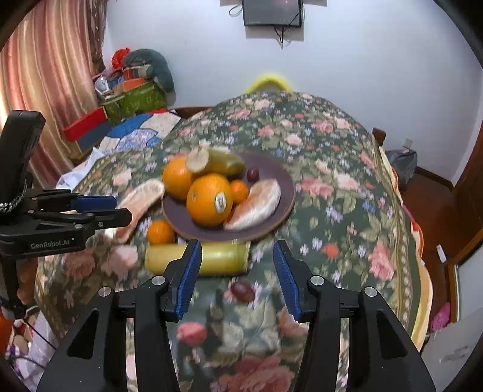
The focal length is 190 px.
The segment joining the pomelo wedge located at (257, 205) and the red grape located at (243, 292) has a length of 105 mm.
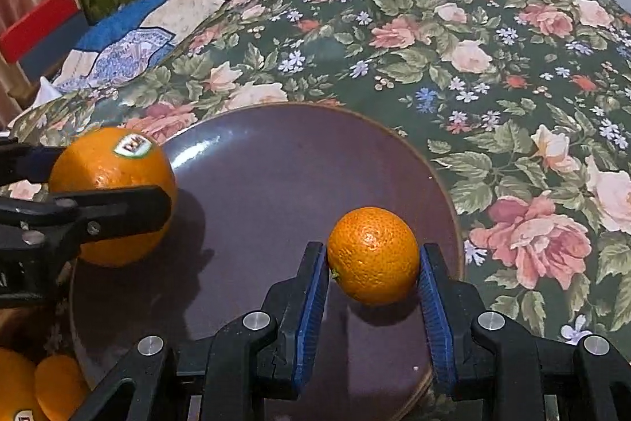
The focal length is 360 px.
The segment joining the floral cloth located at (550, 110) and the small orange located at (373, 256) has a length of 187 mm.
